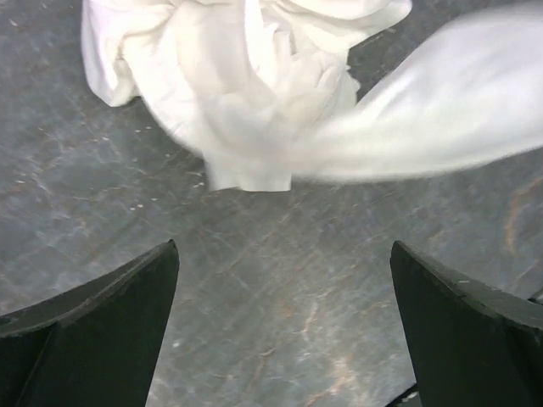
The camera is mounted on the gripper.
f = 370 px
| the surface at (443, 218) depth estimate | 0.42 m |
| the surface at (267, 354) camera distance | 0.35 m |
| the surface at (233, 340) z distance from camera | 0.35 m |
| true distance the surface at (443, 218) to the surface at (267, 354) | 0.25 m |
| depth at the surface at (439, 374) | 0.10 m |
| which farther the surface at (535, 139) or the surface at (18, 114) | The surface at (18, 114) |
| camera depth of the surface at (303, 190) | 0.39 m |
